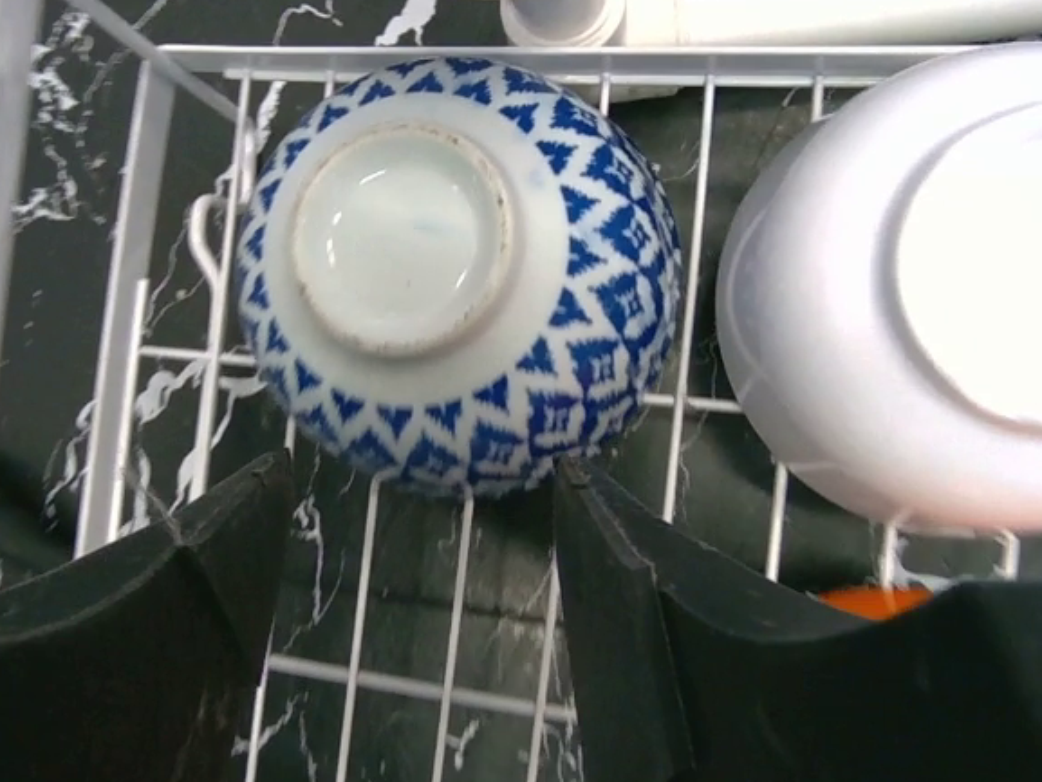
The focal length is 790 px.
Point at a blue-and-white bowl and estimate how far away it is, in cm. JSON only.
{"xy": [459, 264], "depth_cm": 15.6}
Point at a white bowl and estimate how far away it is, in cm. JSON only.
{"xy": [970, 329], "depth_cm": 13.9}
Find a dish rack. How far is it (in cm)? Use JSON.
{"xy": [809, 71], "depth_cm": 20.5}
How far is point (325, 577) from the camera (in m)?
0.266
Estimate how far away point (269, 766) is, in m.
0.267
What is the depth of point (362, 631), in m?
0.262
